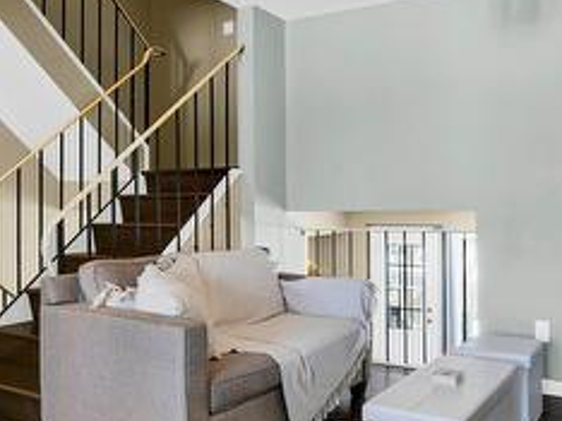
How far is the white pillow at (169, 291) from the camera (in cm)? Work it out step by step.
Edges: (134, 297), (201, 297)
Real size: about 27.9 cm
Size in the image = 201 - 134 = 67 px
Focal length: about 570 px
Distance = focal length * real size / size in the image = 570 * 27.9 / 67 = 237.4 cm
